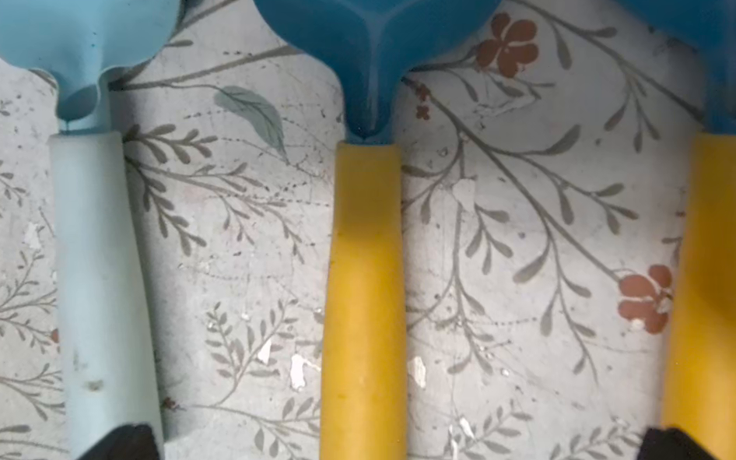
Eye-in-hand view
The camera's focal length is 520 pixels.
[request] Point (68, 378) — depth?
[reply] That's 16.2 cm.
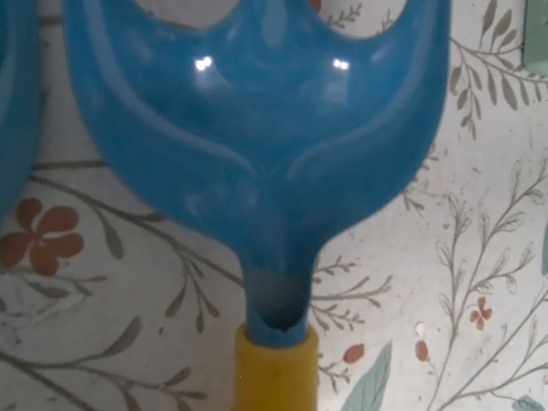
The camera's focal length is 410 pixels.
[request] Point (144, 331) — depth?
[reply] That's 10.0 cm.
